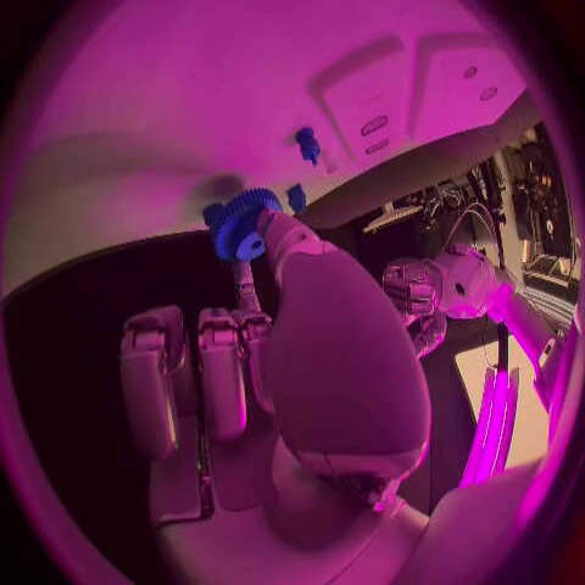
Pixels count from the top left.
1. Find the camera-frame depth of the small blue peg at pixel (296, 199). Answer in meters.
It's roughly 0.175 meters from the lens.
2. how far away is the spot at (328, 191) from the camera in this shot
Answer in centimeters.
About 22.8 centimeters.
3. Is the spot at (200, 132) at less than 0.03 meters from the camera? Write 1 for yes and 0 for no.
0
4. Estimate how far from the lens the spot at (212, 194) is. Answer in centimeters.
Roughly 12.1 centimeters from the viewpoint.
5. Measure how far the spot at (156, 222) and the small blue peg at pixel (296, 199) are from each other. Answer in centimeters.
Around 14.4 centimeters, point to point.
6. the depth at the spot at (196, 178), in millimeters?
It's about 93 millimeters away.
